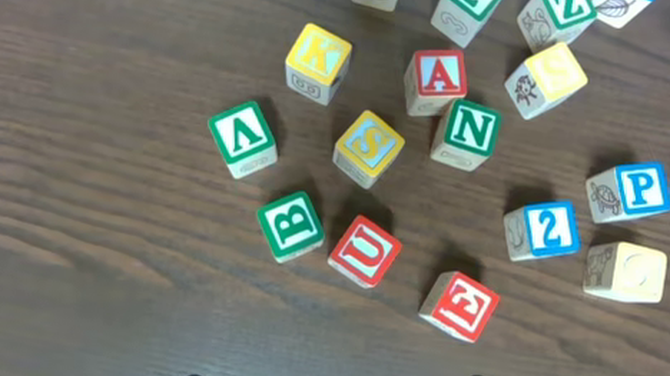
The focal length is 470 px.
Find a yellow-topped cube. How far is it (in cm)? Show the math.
Location: (321, 52)
Opposite edges: (301, 93), (332, 35)
Size in pixels = √((332 − 301)² + (93 − 35)²) = 66 px
Real size ≈ 3.9 cm
Distance = focal length × real size / size in pixels = 470 × 3.9 / 66 = 27.8 cm
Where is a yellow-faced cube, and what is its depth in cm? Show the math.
Location: (370, 145)
Opposite edges: (346, 131), (387, 166)
Size in pixels = √((387 − 346)² + (166 − 131)²) = 54 px
Real size ≈ 3.1 cm
Distance = focal length × real size / size in pixels = 470 × 3.1 / 54 = 27.0 cm
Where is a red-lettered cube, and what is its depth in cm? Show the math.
Location: (461, 302)
Opposite edges: (445, 330), (474, 281)
Size in pixels = √((474 − 445)² + (330 − 281)²) = 57 px
Real size ≈ 3.2 cm
Distance = focal length × real size / size in pixels = 470 × 3.2 / 57 = 26.4 cm
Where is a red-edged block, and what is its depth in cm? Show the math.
Location: (365, 252)
Opposite edges: (349, 276), (381, 229)
Size in pixels = √((381 − 349)² + (276 − 229)²) = 57 px
Real size ≈ 3.2 cm
Distance = focal length × real size / size in pixels = 470 × 3.2 / 57 = 26.4 cm
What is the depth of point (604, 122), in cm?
30.8
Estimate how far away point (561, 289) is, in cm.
29.2
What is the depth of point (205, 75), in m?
0.296
